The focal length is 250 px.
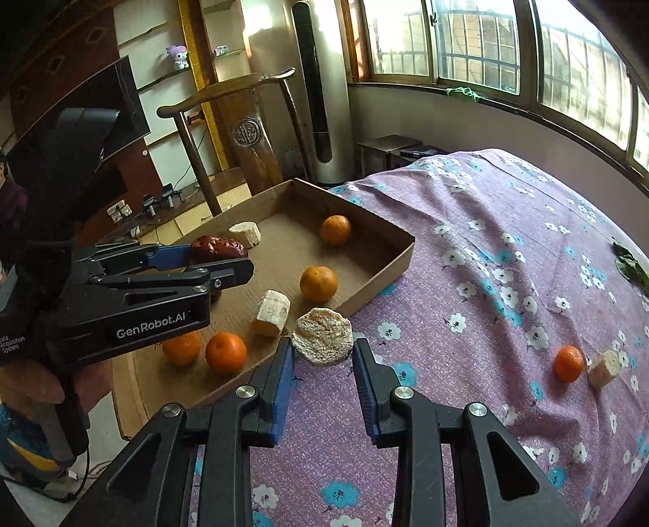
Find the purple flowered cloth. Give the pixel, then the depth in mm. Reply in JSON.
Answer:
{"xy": [487, 283], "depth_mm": 212}

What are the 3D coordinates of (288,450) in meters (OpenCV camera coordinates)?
(-0.024, 0.125, 0.151)

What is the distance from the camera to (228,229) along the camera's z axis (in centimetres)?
31.4

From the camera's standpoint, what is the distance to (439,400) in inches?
6.31

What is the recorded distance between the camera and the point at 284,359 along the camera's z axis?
0.10 meters

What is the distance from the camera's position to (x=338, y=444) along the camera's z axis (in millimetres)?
151

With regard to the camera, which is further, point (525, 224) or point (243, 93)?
point (243, 93)

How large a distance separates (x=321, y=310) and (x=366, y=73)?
7.086 ft

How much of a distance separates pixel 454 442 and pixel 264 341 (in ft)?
0.57

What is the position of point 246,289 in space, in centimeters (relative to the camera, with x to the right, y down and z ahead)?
(-7.7, 1.0, 25.0)

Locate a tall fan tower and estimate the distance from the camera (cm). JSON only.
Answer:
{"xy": [316, 101], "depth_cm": 146.7}

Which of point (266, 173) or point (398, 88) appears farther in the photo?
point (398, 88)

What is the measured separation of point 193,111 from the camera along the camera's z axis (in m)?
1.38

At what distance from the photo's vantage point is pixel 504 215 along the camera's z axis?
306 mm

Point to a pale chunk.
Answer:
(604,369)

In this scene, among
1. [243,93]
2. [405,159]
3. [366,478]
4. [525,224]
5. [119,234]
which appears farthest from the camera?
[119,234]

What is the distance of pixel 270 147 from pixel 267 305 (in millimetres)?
711

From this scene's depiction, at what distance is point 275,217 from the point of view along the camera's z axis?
340mm

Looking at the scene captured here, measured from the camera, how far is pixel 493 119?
2.794 feet

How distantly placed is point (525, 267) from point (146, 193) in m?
2.19

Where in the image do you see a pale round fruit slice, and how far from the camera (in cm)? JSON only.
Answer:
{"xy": [323, 335], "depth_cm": 11.6}
